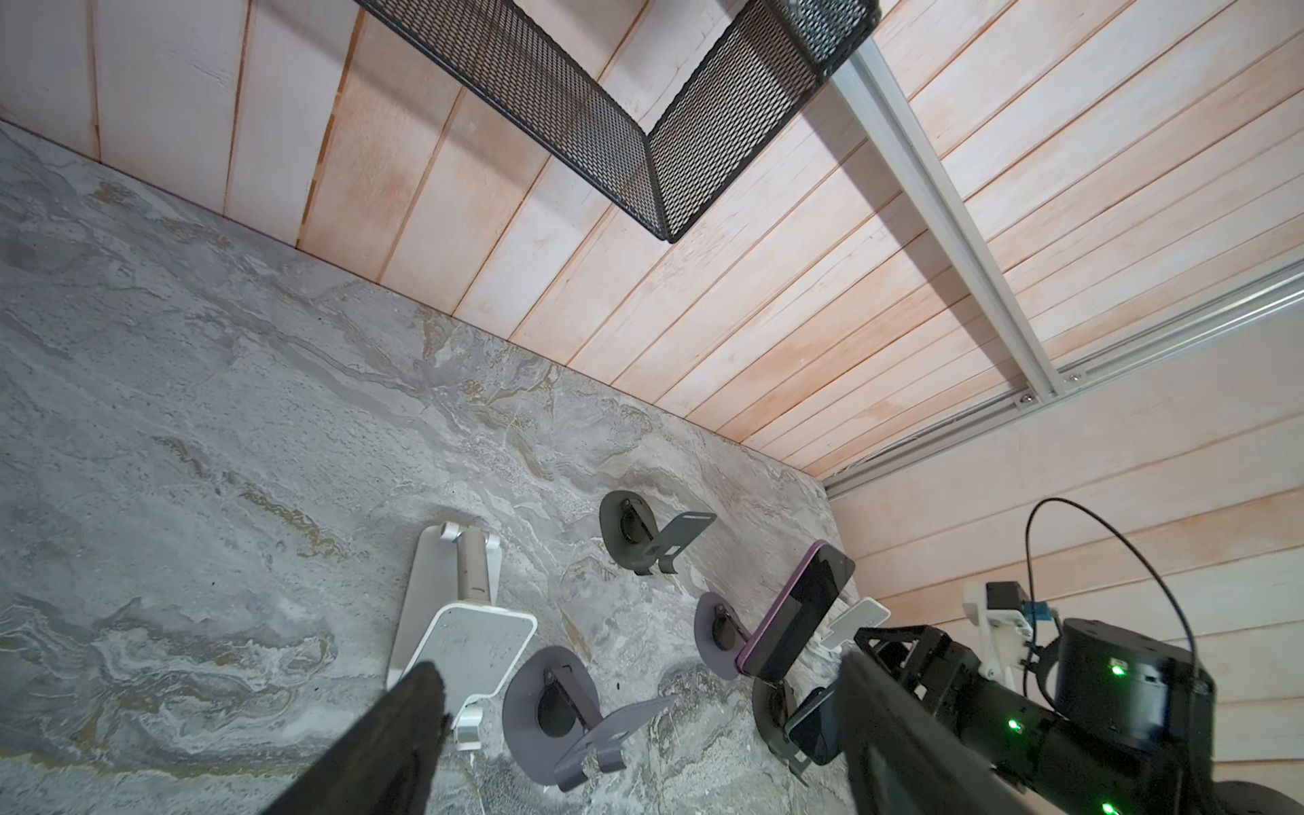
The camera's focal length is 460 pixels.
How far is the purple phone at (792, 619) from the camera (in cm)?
44.2
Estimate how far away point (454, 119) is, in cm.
34.4
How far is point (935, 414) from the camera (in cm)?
78.6
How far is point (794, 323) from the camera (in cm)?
57.1
